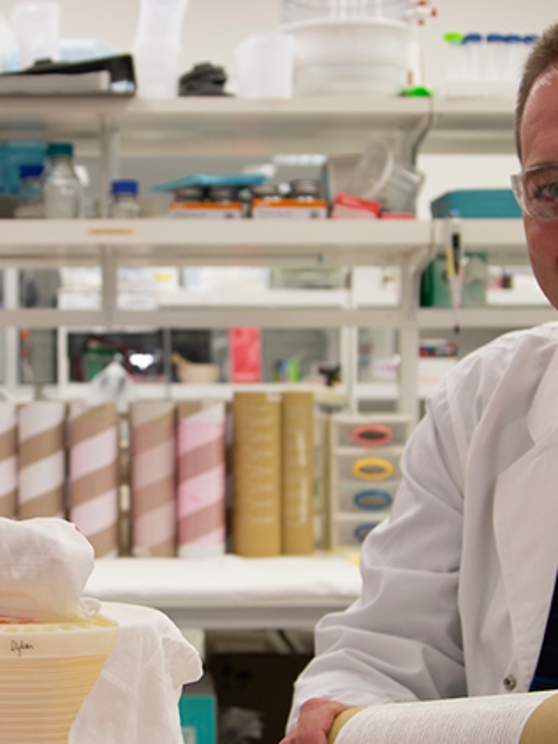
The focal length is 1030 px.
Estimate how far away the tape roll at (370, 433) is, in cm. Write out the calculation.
Edges: (352, 434), (392, 434)
Real size ≈ 10.1 cm
Size in pixels = 392 - 352 = 40 px
Distance from the camera = focal length * real size / size in pixels = 1030 * 10.1 / 40 = 260.1 cm
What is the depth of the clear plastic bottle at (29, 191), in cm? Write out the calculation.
Edges: (29, 163), (29, 218)
Real size ≈ 13.9 cm
Size in pixels = 218 - 163 = 55 px
Distance from the camera = focal length * real size / size in pixels = 1030 * 13.9 / 55 = 260.3 cm
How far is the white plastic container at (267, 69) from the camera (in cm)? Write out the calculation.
Edges: (264, 32), (263, 98)
Real size ≈ 16.8 cm
Size in pixels = sqrt((264 - 263)^2 + (98 - 32)^2) = 66 px
Distance from the camera = focal length * real size / size in pixels = 1030 * 16.8 / 66 = 262.2 cm
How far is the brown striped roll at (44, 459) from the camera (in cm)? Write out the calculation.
Edges: (41, 400), (41, 517)
Real size ≈ 27.8 cm
Size in pixels = 517 - 400 = 117 px
Distance from the camera = focal length * real size / size in pixels = 1030 * 27.8 / 117 = 244.7 cm
